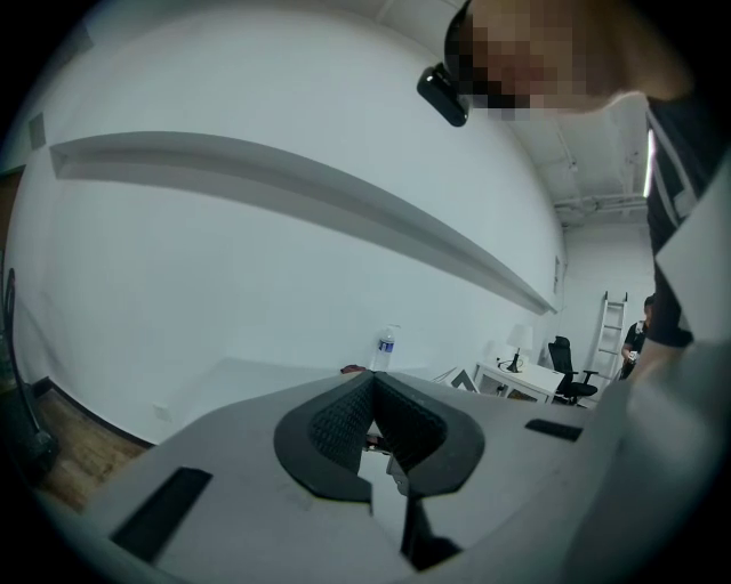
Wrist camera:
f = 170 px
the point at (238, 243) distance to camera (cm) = 48.3
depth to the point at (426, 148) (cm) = 57.4
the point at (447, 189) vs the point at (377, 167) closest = point at (377, 167)
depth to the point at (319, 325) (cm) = 63.1
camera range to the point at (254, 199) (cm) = 48.3
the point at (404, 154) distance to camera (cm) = 53.3
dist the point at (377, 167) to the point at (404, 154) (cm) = 15.1
